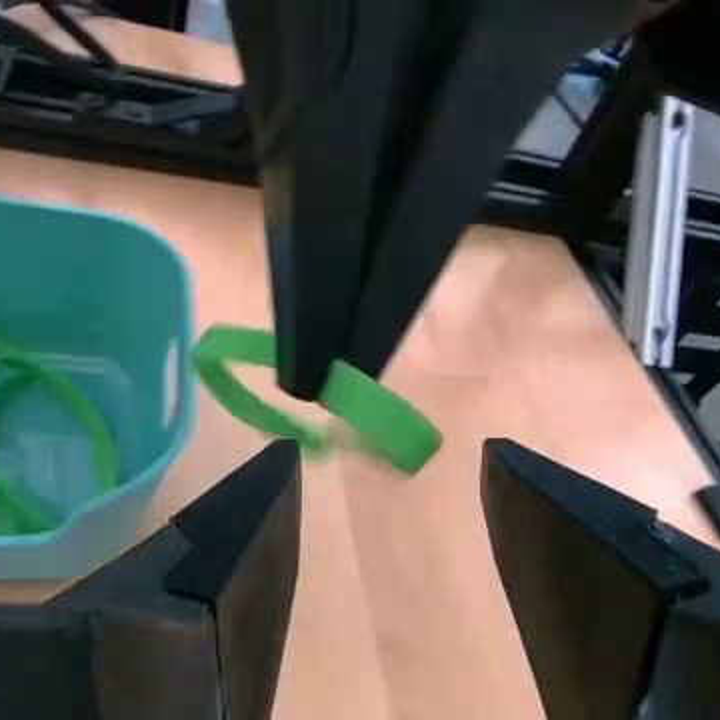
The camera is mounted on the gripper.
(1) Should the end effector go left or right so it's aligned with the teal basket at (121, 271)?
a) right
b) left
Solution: b)
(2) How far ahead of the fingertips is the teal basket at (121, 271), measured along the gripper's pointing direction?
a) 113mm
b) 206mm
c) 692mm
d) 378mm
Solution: a)
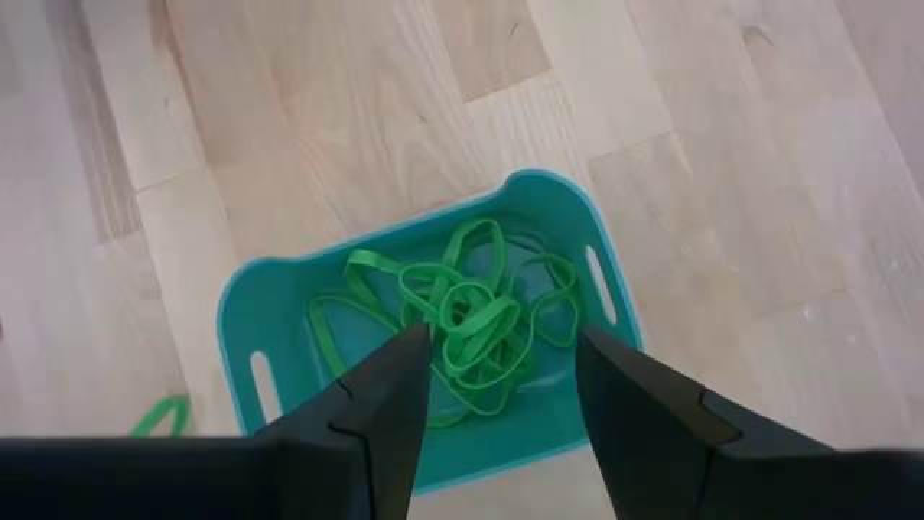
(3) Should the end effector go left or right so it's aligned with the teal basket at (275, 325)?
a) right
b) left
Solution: b)
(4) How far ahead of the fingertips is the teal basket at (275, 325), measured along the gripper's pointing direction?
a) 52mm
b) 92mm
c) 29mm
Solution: b)
